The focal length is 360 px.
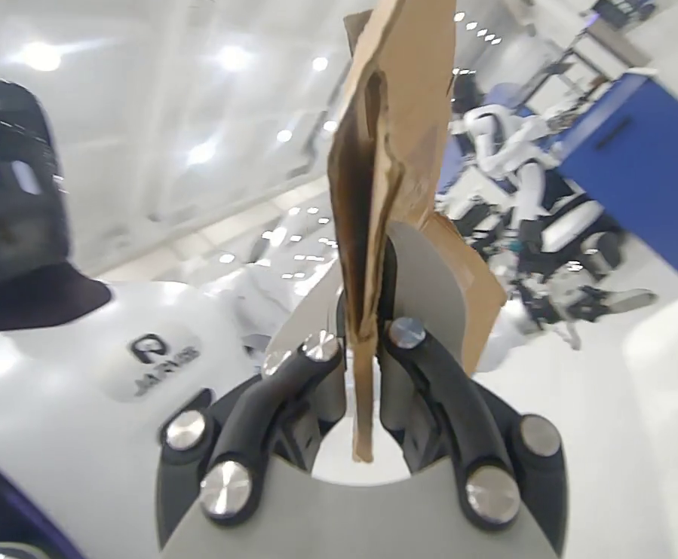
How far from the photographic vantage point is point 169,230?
19.146 feet

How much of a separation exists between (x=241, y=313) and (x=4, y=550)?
344mm

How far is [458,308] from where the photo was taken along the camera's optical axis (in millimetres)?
101

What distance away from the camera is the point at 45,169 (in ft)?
1.305

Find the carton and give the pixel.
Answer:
[389, 154]

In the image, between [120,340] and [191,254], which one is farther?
[191,254]

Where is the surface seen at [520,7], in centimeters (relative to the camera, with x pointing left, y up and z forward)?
(-322.9, 478.3, 572.4)

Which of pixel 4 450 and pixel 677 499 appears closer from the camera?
pixel 4 450

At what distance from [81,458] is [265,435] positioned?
32.6cm

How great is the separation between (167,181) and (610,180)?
5327mm

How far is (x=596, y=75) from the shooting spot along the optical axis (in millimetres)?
3416

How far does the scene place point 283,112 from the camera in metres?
5.761

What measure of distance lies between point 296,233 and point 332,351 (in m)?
6.624

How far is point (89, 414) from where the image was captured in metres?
0.314

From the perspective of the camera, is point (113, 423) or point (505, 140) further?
point (505, 140)

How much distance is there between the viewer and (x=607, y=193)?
1.187m

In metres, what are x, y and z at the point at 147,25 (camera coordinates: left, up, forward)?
(1.969, 2.617, 3.488)

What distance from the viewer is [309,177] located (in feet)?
23.456
